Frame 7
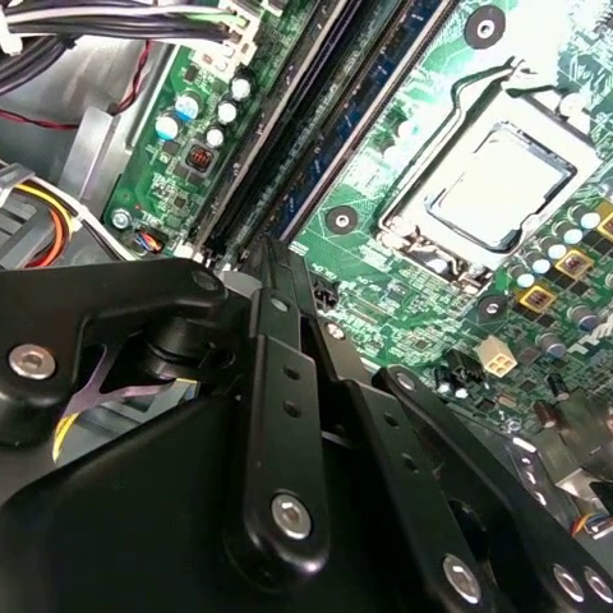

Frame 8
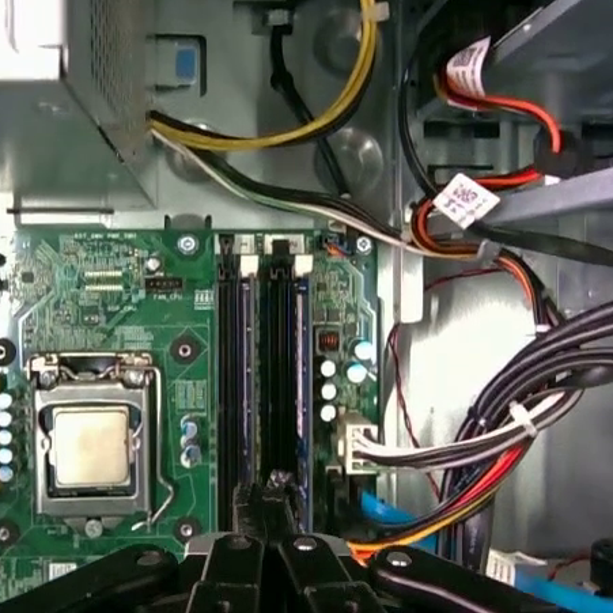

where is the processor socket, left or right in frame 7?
right
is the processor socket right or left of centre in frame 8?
left
